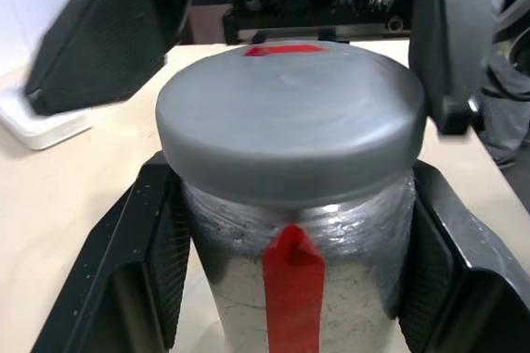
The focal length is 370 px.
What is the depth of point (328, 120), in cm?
5.8
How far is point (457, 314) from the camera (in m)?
0.060
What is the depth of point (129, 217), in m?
0.067
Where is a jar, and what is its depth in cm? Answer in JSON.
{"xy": [293, 279], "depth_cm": 6.2}
